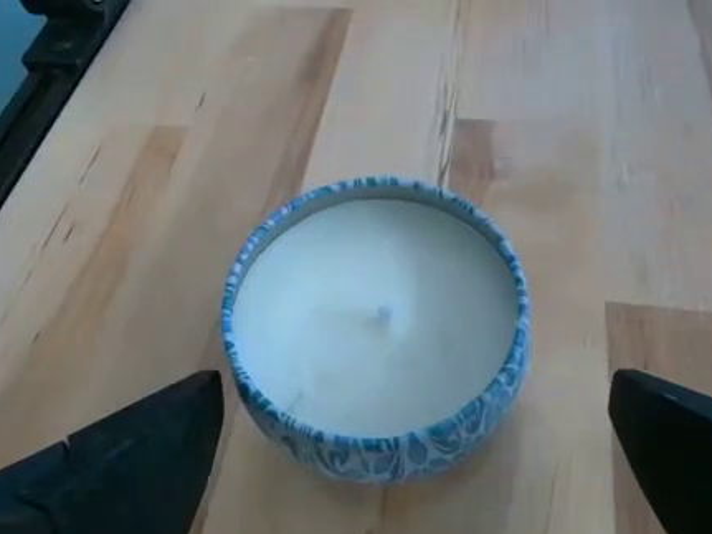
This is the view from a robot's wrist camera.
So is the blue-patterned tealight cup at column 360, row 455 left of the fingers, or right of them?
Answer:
Left.
